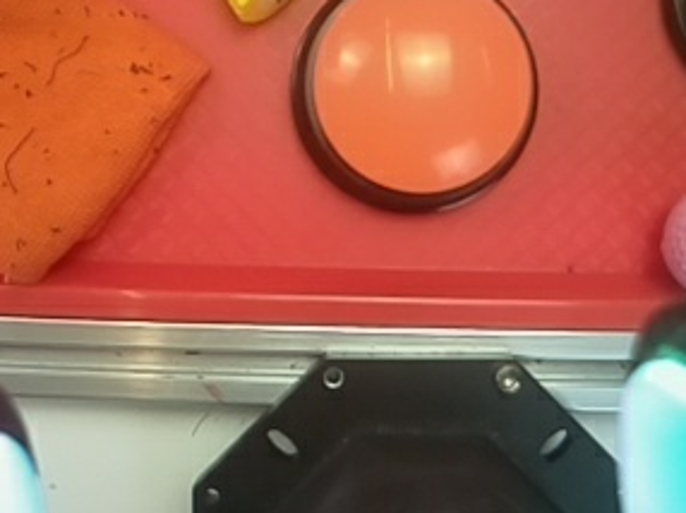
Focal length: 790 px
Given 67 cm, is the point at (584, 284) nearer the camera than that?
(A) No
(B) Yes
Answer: B
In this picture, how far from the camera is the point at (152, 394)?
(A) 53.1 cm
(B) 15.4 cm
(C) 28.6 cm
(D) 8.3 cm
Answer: C
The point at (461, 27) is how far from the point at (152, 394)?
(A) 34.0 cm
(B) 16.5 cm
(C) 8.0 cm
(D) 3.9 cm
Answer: B
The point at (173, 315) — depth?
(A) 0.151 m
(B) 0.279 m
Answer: B
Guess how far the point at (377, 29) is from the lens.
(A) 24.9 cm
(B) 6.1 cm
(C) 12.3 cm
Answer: A
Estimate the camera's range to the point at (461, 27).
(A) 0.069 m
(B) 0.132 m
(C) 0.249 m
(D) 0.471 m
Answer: C
